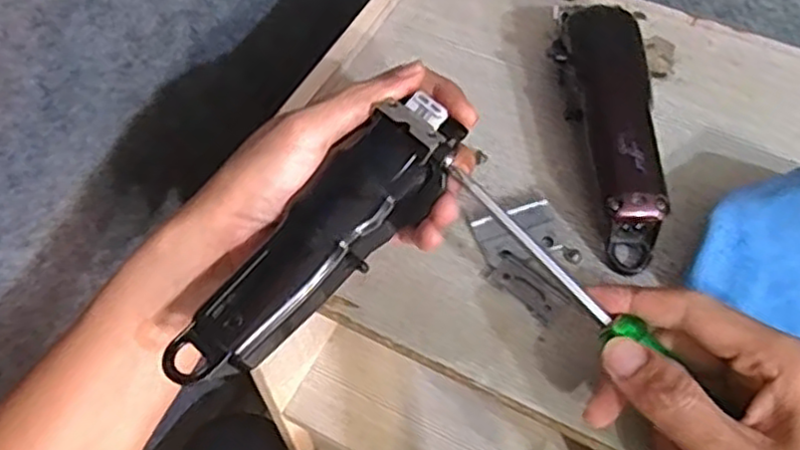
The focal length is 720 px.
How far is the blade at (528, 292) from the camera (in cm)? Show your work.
Edge pixels: (501, 251), (567, 305)
True size ≈ 4.5 cm
Size in pixels = √((567 − 501)² + (305 − 251)²) = 85 px
Depth = focal length × true size ÷ size in pixels = 720 × 4.5 ÷ 85 = 38.1 cm
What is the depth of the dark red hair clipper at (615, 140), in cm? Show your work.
Edge pixels: (576, 5), (642, 271)
True size ≈ 15.7 cm
Size in pixels = √((642 − 576)² + (271 − 5)²) = 274 px
Depth = focal length × true size ÷ size in pixels = 720 × 15.7 ÷ 274 = 41.3 cm
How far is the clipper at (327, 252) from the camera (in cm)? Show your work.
Edge pixels: (178, 385), (449, 114)
True size ≈ 18.2 cm
Size in pixels = √((449 − 178)² + (385 − 114)²) = 383 px
Depth = focal length × true size ÷ size in pixels = 720 × 18.2 ÷ 383 = 34.2 cm
